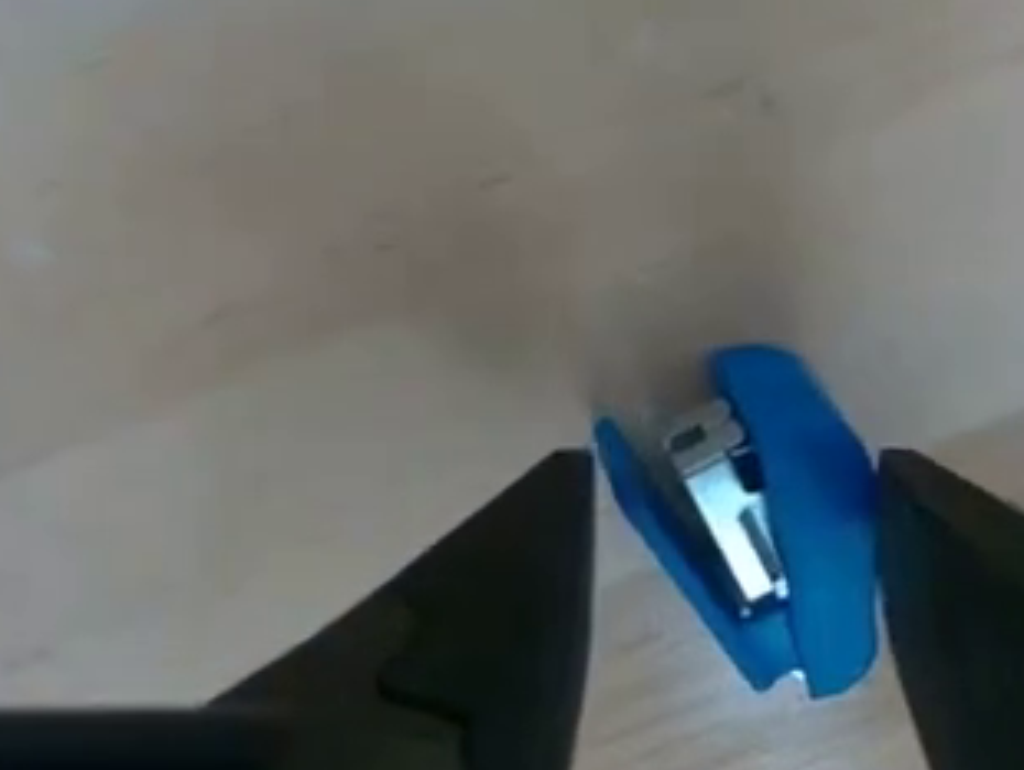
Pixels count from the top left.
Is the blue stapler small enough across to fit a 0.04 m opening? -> yes
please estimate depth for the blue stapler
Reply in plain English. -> The distance from the camera to the blue stapler is 0.112 m.
